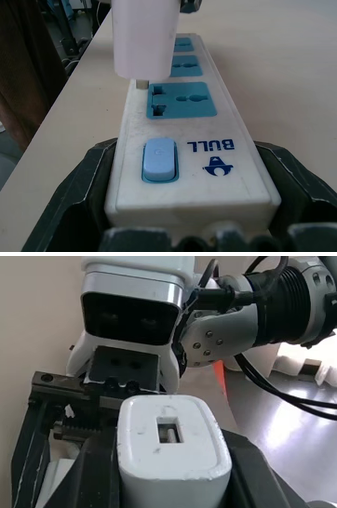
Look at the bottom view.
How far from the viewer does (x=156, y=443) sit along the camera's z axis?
0.252 ft

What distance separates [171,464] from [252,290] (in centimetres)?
23.4

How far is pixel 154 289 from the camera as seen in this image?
155 mm

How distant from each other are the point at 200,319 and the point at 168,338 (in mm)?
85

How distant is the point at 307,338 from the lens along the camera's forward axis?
0.307 m

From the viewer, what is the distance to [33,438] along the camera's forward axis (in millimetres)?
172

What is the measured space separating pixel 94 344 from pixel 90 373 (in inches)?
0.77

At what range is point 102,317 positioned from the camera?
17.0 cm

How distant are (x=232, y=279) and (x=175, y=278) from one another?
14.0 cm

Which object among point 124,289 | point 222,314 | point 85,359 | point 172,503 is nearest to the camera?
point 172,503

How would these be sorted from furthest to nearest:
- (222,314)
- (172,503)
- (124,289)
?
(222,314), (124,289), (172,503)

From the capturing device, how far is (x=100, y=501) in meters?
0.063

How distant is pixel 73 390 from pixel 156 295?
2.68 inches

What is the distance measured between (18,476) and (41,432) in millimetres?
27

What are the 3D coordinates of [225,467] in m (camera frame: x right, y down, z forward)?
(0.011, 0.016, 0.071)

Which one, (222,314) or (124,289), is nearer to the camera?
(124,289)

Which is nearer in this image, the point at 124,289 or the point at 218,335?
the point at 124,289

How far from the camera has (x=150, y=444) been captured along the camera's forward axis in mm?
76

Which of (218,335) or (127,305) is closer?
(127,305)

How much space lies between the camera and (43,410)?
184mm

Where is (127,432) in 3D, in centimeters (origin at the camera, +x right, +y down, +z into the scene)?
(-0.9, 1.1, 8.0)

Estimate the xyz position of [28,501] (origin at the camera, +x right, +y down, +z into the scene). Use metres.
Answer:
(-0.060, 0.051, 0.148)

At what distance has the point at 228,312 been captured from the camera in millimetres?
275
